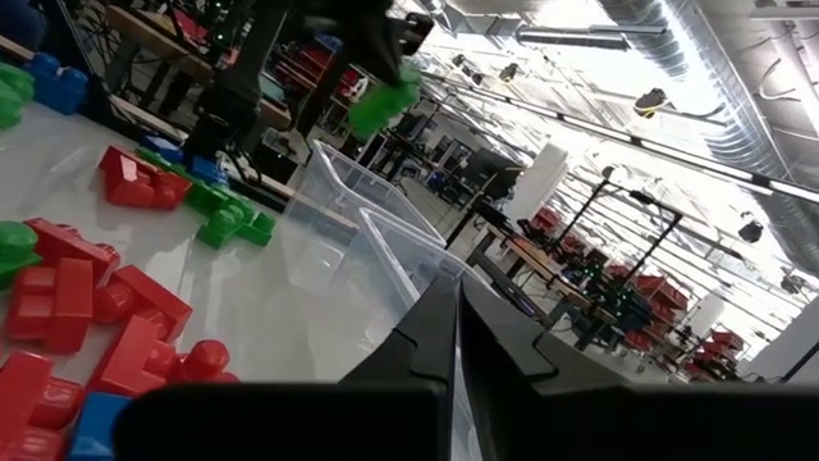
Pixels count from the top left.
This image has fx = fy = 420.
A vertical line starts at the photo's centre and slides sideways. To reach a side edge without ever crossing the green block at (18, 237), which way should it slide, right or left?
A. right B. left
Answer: A
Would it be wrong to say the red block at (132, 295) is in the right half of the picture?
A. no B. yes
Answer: B
